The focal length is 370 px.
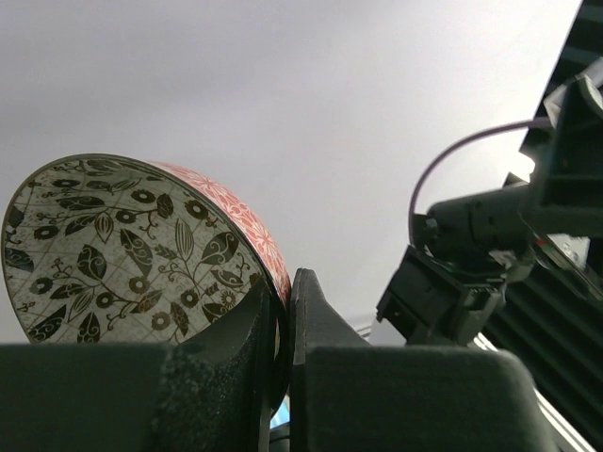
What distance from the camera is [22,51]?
336 mm

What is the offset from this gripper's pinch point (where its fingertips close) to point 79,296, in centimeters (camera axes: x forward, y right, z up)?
(2.5, -10.0, -1.3)

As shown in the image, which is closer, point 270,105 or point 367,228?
point 270,105

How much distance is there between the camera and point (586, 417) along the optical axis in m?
1.654

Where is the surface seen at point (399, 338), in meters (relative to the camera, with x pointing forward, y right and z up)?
(0.338, 0.086, -0.098)

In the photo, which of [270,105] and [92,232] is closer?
[92,232]

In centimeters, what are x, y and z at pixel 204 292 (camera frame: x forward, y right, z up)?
(17.6, -4.8, -2.9)

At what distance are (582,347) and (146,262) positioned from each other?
205.4 cm

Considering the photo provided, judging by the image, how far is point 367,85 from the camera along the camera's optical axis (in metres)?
0.477

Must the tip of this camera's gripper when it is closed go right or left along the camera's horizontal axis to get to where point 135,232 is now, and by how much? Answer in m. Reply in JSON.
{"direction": "left", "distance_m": 0.072}

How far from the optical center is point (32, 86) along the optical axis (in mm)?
353

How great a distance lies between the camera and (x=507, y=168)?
2.185ft

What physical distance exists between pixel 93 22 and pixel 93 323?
0.309 meters

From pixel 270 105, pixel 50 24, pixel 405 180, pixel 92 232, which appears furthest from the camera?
pixel 405 180

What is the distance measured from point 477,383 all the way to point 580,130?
0.755 feet

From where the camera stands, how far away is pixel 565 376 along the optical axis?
172.5cm

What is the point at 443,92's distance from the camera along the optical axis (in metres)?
0.523

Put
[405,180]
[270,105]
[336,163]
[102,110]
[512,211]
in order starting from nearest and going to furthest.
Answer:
[512,211] < [102,110] < [270,105] < [336,163] < [405,180]

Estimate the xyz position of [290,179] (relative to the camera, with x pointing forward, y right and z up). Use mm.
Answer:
(519, -20, 72)

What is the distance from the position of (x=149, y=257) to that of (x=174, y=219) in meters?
0.026

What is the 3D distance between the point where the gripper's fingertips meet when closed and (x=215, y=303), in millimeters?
47

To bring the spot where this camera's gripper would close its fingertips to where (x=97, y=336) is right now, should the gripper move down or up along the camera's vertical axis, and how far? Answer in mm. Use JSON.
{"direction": "down", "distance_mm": 32}

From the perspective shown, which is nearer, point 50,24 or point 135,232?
point 135,232

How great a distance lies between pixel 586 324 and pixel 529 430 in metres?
2.043

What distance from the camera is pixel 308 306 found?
10.1 cm

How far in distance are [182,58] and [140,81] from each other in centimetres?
5.0

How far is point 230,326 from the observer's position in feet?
0.288
